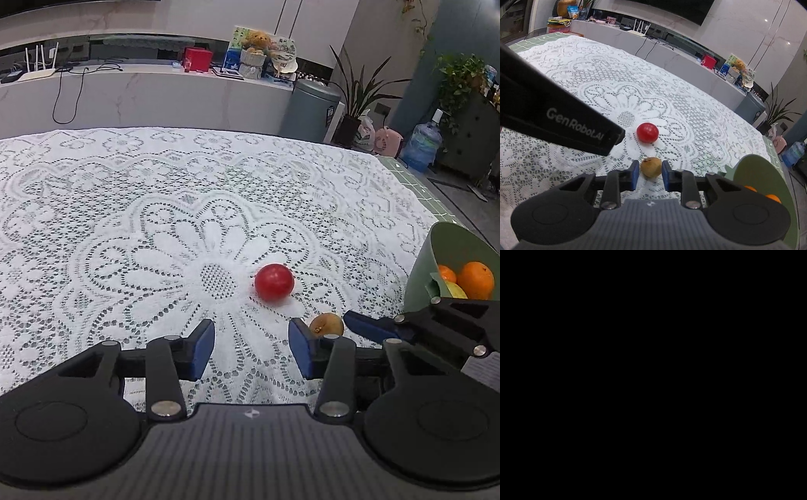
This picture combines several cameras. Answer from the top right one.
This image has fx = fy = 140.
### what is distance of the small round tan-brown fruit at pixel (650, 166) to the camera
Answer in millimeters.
roughly 168 mm

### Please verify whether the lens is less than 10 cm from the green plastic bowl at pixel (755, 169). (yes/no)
no

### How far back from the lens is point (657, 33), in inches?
roughly 56.4 in

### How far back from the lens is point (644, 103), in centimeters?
roughly 28.6 cm

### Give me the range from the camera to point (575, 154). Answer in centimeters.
roughly 16.1 cm

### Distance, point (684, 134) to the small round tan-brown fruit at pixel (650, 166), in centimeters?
roughly 12.1 cm

